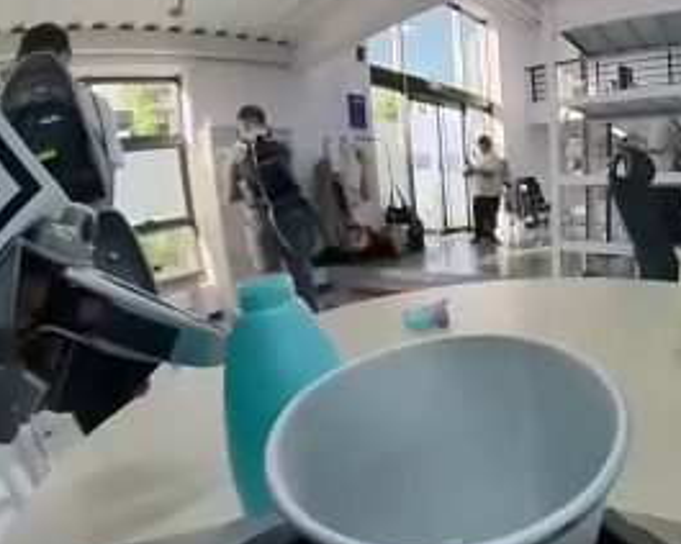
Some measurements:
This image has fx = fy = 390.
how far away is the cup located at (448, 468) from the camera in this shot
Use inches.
3.8 in
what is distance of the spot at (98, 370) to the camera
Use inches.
8.4 in
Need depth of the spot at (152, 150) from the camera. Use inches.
159.0 in
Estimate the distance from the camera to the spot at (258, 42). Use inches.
163.3 in
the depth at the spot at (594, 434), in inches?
2.7 in
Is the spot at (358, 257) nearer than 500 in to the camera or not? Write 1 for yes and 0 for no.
1
